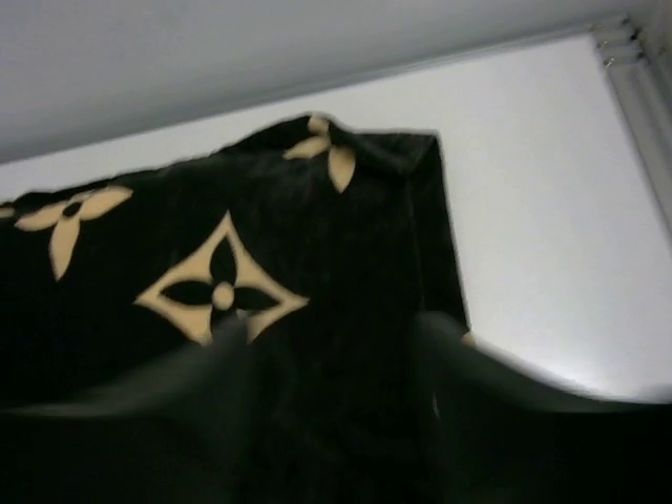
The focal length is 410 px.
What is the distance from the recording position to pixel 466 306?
40.5cm

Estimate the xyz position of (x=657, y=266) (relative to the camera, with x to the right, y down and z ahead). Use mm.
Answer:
(292, 11, 377)

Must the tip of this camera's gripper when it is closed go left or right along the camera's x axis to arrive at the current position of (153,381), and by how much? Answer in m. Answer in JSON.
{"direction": "left", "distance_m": 0.037}

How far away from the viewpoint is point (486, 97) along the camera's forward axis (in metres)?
0.494

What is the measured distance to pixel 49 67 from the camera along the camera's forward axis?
59.2 centimetres

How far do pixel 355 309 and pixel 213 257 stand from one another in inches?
6.75

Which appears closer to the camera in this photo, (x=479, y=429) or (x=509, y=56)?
(x=479, y=429)

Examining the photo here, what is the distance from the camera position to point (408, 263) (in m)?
0.429

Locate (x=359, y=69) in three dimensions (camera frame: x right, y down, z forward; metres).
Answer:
(0.026, -0.259, 0.576)

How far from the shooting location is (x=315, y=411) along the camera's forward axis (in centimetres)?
38.2

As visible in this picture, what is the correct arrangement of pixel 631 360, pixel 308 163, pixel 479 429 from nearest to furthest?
pixel 479 429
pixel 631 360
pixel 308 163

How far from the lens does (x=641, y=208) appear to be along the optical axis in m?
0.401

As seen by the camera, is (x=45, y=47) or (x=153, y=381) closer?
(x=153, y=381)

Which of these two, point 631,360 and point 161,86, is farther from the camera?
point 161,86

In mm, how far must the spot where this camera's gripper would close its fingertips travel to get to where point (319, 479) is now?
275

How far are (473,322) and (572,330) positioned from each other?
0.287ft

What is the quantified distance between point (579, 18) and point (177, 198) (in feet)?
1.822

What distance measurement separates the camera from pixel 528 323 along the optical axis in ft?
1.261

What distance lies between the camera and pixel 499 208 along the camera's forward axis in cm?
43.6

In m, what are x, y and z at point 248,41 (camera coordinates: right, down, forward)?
(-0.126, -0.290, 0.557)

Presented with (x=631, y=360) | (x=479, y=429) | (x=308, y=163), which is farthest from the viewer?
(x=308, y=163)

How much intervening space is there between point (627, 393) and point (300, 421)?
0.929 ft

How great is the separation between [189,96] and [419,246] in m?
0.443

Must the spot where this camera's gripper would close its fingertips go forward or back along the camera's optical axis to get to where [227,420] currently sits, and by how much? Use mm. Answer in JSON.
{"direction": "back", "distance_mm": 51}

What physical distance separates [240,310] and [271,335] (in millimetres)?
44

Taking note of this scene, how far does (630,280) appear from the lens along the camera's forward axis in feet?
1.237

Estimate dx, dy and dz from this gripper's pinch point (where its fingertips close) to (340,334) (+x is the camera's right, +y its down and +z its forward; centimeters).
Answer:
(0.2, 5.6, 26.1)
